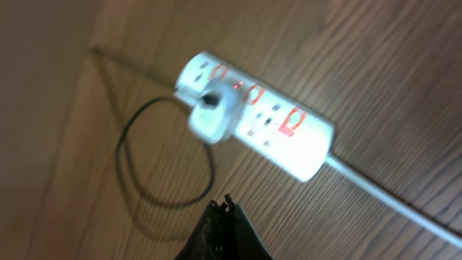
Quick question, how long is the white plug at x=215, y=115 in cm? Approximately 7.2 centimeters
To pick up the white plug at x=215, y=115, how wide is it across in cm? Approximately 5.0 centimeters
